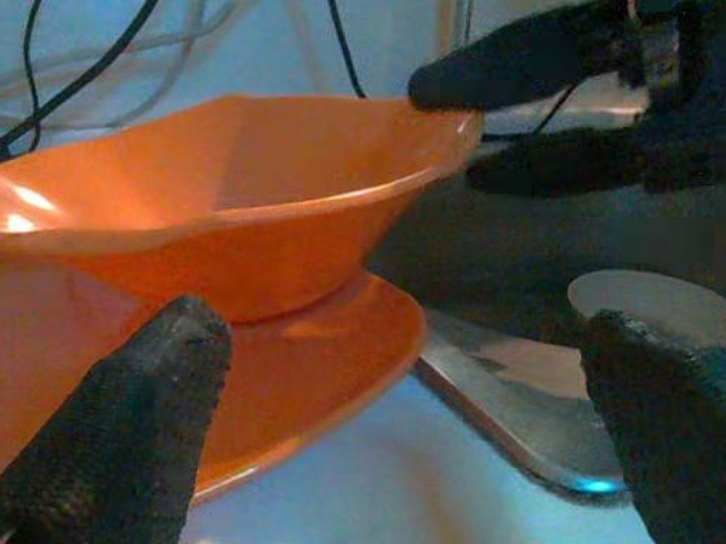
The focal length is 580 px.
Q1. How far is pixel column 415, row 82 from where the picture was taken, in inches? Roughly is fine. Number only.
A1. 8

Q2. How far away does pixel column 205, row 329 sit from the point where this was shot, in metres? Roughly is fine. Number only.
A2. 0.09

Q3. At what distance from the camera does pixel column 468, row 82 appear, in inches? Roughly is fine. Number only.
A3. 8

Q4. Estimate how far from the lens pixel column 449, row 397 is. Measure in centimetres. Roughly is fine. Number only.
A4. 18

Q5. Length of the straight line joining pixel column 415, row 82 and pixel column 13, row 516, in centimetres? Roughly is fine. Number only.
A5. 19

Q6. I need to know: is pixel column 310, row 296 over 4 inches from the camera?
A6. Yes.

